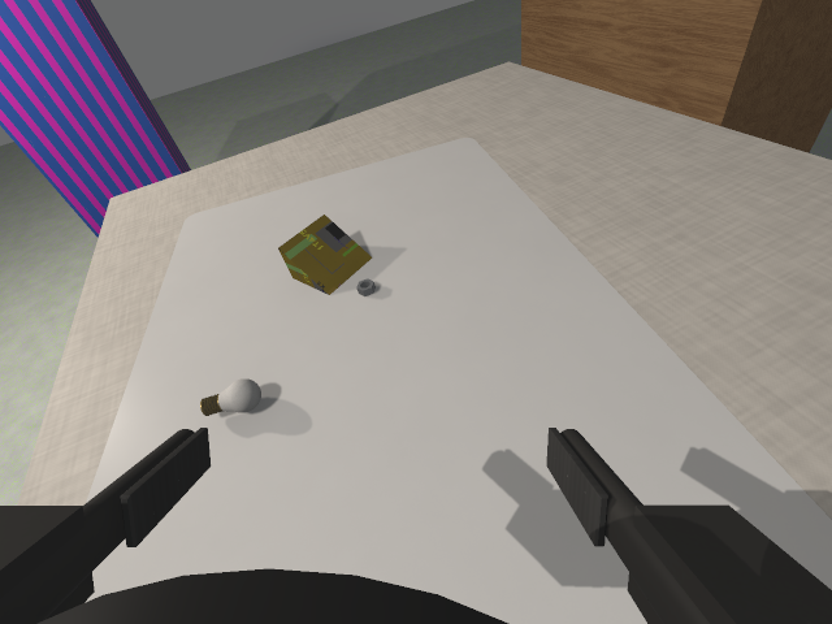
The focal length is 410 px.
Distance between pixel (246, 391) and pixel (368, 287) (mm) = 119
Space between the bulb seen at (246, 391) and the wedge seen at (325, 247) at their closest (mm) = 97
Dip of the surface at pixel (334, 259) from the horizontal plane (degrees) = 34
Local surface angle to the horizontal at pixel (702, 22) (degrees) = 90
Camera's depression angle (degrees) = 44
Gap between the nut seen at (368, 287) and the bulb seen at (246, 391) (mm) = 104
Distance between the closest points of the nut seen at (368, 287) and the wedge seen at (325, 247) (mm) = 19
